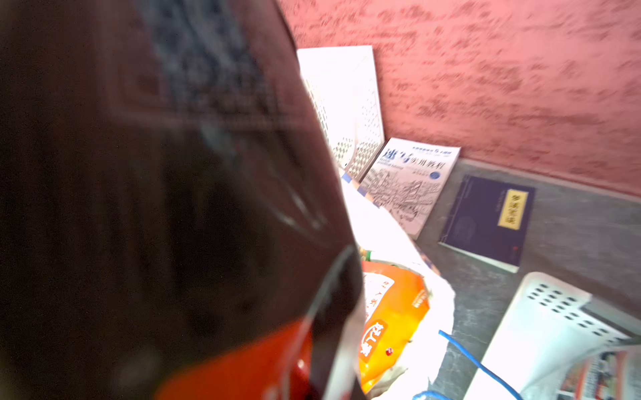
Q1. Please identify which of the spot at (x=321, y=47) and the dark blue book located at (x=482, y=222) is nearest the camera.
A1. the dark blue book located at (x=482, y=222)

Q2. Please identify which of the spot at (x=556, y=272) and the spot at (x=410, y=110) is nearest the camera.
A2. the spot at (x=556, y=272)

Q3. Please identify which of the spot at (x=557, y=384) and the sketch book located at (x=409, y=183) is nearest the camera.
A3. the spot at (x=557, y=384)

Q4. Please identify which of the spot at (x=440, y=106) and the spot at (x=300, y=358) is nearest the camera.
A4. the spot at (x=300, y=358)

Q5. How far is the dark blue book located at (x=482, y=222) from the sketch book located at (x=409, y=183)? Round it.
A5. 17 cm

